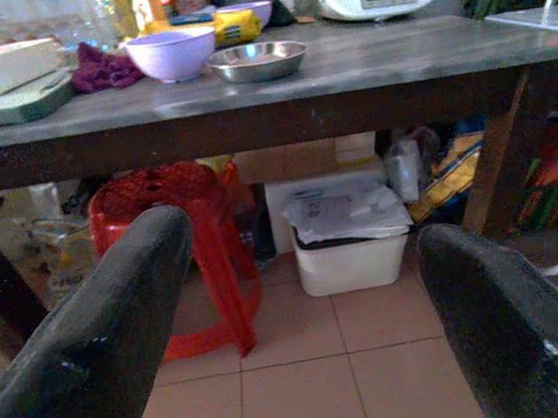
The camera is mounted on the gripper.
- From the camera, how far is point (x=166, y=210) in cm? No need to be exact.
= 9
- Let me know the depth of point (x=286, y=124). Give it in cm. No need to be exact.
= 51
- What is the distance between point (x=140, y=72) and point (x=267, y=16), measured point to point in cm? No need to be exact.
= 42
- What's the camera's distance to point (x=140, y=72) in cm? No need to be exact.
= 61
- What distance is point (x=267, y=16) from the camera at in cm? No need to be exact.
= 88
- Is point (x=436, y=248) more remote from the camera than point (x=366, y=280)? Yes or no?
= No
- From this vantage point, how far off is point (x=435, y=180) in cm? No need to be exact.
= 101
- Distance, point (x=436, y=248) to point (x=286, y=124) in cm? No need to be exact.
= 44
